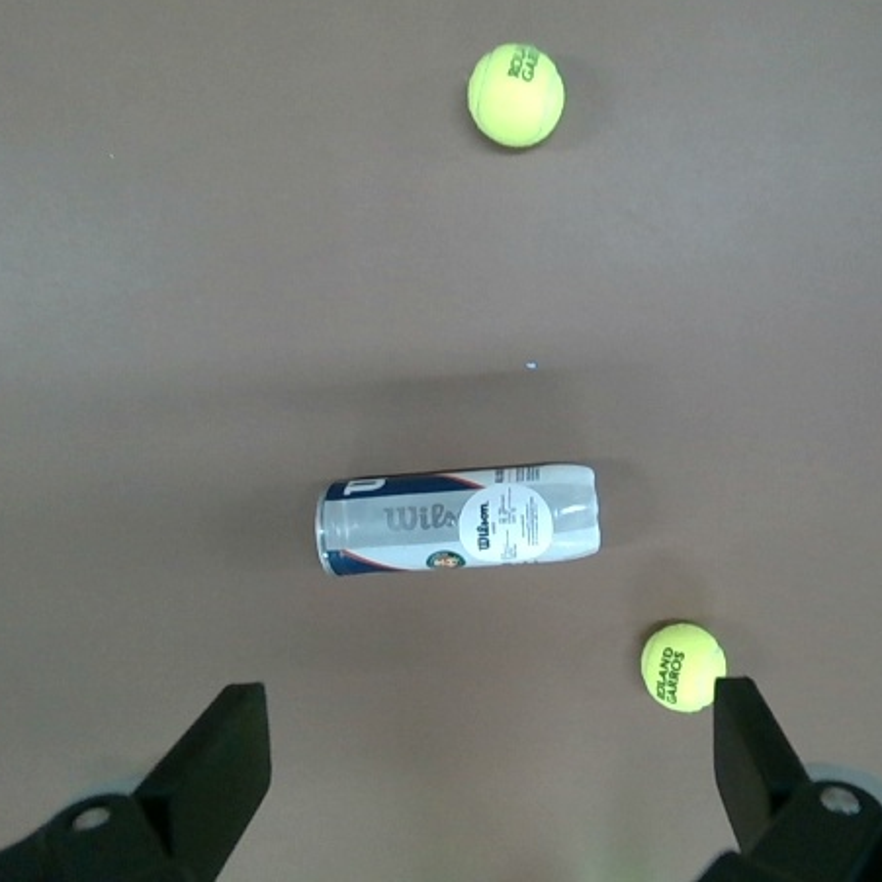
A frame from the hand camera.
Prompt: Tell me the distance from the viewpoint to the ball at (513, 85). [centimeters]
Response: It's roughly 51.0cm from the lens.

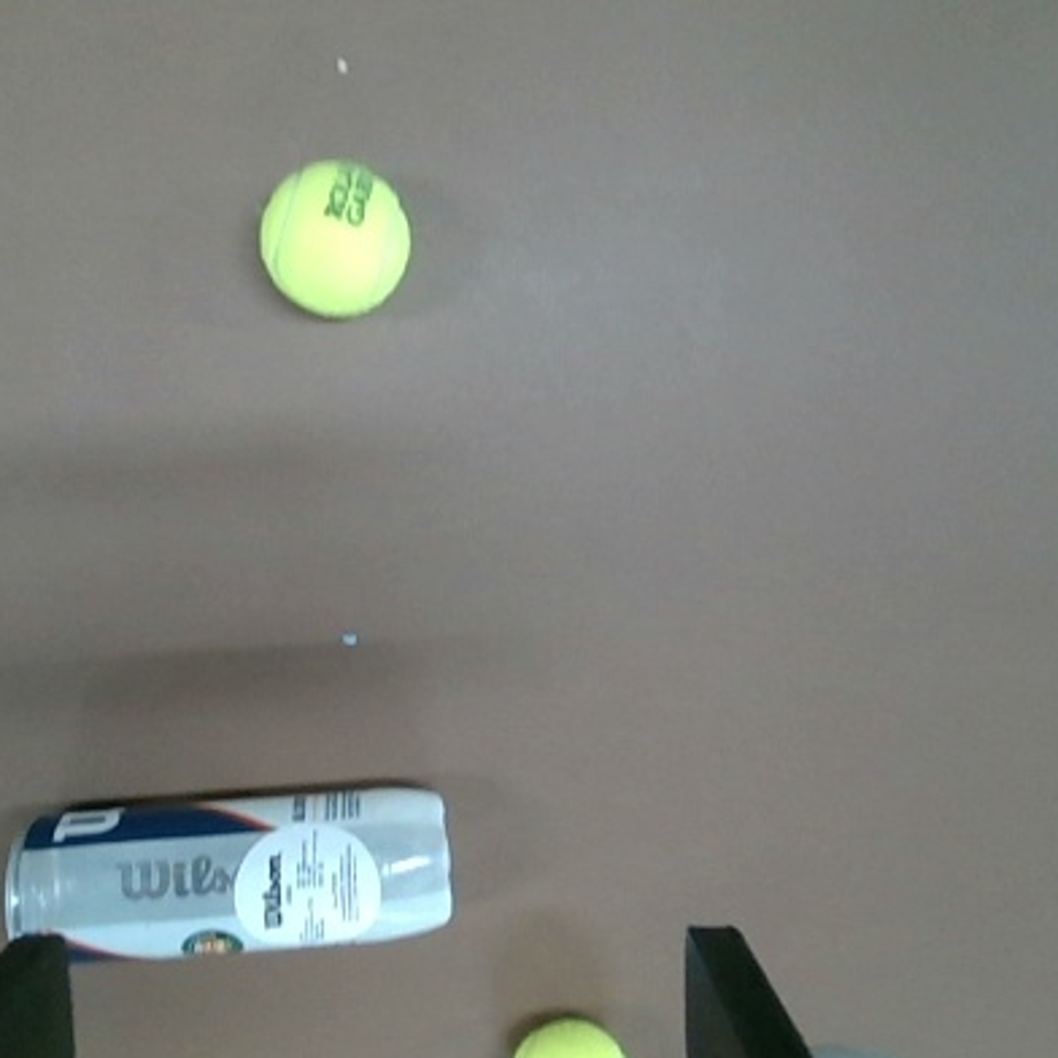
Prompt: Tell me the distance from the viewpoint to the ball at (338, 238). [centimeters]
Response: It's roughly 45.6cm from the lens.

